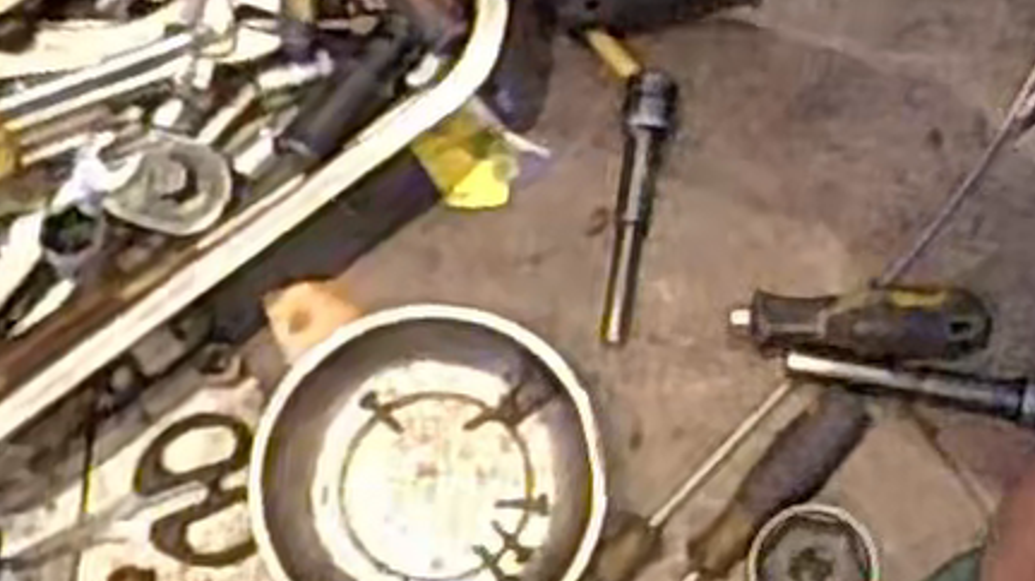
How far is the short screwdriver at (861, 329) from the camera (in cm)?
75.2
